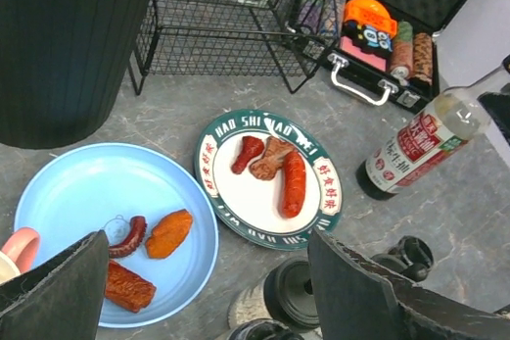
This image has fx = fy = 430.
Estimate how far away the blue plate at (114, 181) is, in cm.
43.0
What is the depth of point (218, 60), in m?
0.628
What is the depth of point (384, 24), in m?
0.761
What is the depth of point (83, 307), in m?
0.118
